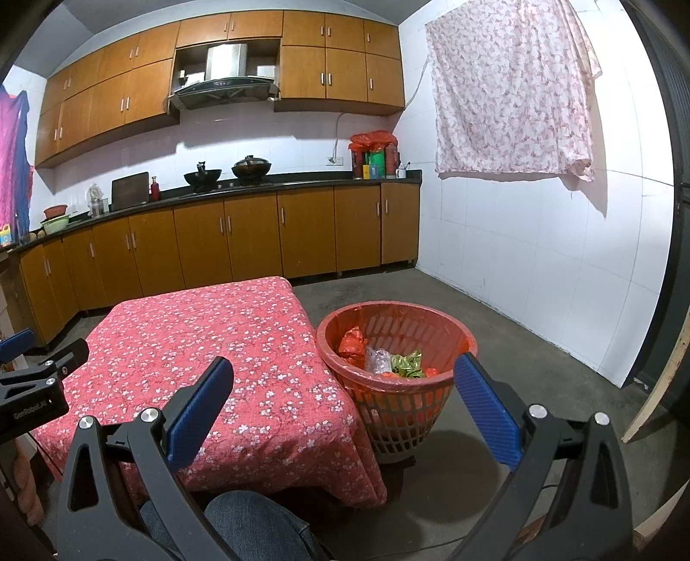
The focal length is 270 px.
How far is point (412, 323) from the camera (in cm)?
56.2
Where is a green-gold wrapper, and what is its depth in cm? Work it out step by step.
Pixel: (408, 365)
Opposite edges: (391, 370), (421, 363)
Span in pixels = sqrt((421 - 391)^2 + (370 - 363)^2) = 31 px
Real span: about 5.5 cm
Depth = focal length * real span / span in pixels = 270 * 5.5 / 31 = 47.9 cm
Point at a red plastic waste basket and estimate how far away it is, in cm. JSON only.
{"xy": [397, 406], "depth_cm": 34.8}
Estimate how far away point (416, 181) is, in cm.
204.5
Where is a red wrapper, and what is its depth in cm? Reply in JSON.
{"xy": [352, 341], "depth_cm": 48.8}
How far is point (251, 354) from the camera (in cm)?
39.7
